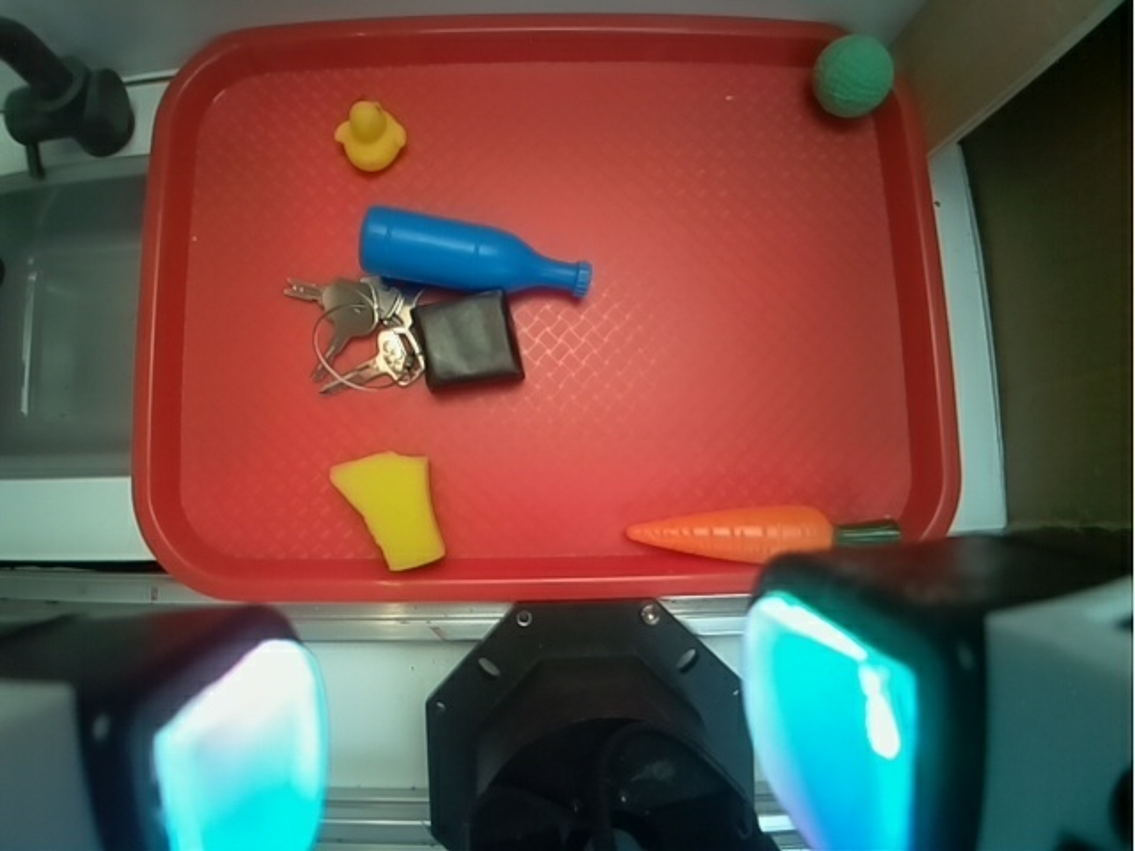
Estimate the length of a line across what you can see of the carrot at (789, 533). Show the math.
True size ≈ 13.1 cm
Edge pixels: (643, 543), (896, 526)
Size in pixels = √((896 − 643)² + (543 − 526)²) = 254 px
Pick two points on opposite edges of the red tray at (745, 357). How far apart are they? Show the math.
True size ≈ 42.1 cm
Edge pixels: (139, 309), (944, 309)
Size in pixels = 944 − 139 = 805 px
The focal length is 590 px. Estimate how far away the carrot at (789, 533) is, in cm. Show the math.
Distance from the camera = focal length × true size ÷ size in pixels = 590 × 13.1 ÷ 254 = 30.4 cm
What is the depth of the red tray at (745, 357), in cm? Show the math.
Distance from the camera = focal length × true size ÷ size in pixels = 590 × 42.1 ÷ 805 = 30.9 cm
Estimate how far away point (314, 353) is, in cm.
30.4
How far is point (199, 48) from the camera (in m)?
0.309
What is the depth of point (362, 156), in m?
0.303
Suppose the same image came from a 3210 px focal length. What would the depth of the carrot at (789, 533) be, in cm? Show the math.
Distance from the camera = focal length × true size ÷ size in pixels = 3210 × 13.1 ÷ 254 = 165.6 cm
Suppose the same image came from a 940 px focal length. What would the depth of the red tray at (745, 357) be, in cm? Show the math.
Distance from the camera = focal length × true size ÷ size in pixels = 940 × 42.1 ÷ 805 = 49.2 cm
